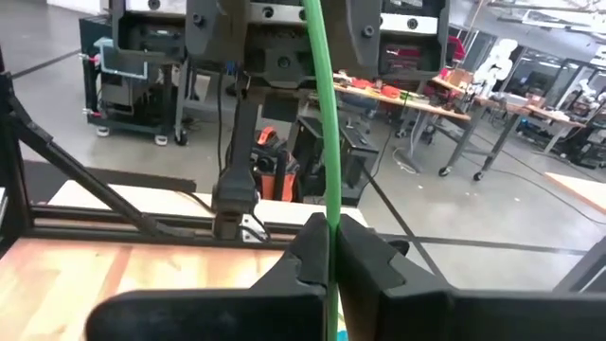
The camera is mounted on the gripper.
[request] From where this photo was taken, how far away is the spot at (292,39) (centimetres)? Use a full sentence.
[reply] Relative to the camera, the spot at (292,39) sits at a depth of 17.2 cm.
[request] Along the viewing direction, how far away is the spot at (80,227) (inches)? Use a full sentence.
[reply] From the viewpoint of this photo, the spot at (80,227) is 22.5 in away.
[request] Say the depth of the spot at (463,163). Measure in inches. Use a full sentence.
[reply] Along the camera's viewing axis, the spot at (463,163) is 168.3 in out.
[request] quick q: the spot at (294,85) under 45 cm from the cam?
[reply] yep
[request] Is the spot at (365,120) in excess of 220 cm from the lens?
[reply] yep
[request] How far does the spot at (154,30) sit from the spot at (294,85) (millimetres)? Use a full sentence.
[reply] The spot at (294,85) and the spot at (154,30) are 85 mm apart.
